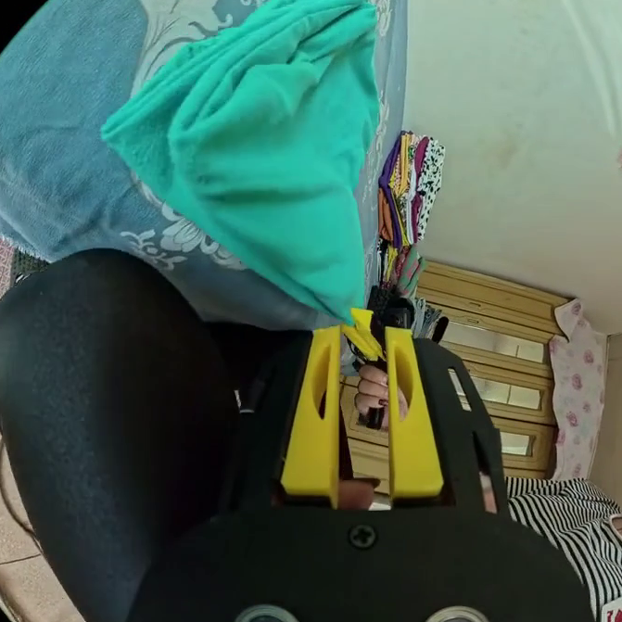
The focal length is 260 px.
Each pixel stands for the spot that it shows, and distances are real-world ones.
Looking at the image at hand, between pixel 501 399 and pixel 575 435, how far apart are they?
30.62 inches

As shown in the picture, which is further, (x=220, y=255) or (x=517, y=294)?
(x=517, y=294)

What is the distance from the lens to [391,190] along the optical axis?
86.9cm

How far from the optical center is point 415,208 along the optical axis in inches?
35.89

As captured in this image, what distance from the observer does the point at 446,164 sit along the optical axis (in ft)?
3.811

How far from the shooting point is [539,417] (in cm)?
149.5

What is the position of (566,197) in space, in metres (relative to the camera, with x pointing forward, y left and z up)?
(0.909, -1.363, 0.697)

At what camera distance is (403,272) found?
1615 millimetres

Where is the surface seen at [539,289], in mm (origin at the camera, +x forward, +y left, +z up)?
(1802, -2080, 261)

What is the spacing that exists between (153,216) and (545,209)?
1812 millimetres

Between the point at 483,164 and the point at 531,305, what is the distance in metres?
1.451

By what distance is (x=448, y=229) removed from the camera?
1.661 metres

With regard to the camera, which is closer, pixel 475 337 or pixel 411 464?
pixel 411 464

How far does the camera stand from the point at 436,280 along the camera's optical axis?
2.023m

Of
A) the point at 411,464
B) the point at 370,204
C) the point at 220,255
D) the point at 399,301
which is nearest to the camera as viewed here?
the point at 411,464

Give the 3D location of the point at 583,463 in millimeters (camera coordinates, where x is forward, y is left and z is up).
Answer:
(1103, -2226, -1244)

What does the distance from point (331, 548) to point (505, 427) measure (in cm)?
232.6

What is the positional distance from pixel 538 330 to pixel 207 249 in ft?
8.155

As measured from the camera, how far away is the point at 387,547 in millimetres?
38

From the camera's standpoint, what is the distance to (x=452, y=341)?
188.3 cm

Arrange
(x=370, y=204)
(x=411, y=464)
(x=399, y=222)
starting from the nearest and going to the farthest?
(x=411, y=464)
(x=370, y=204)
(x=399, y=222)

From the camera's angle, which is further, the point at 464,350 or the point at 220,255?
the point at 464,350

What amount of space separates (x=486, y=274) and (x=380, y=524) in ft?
8.188
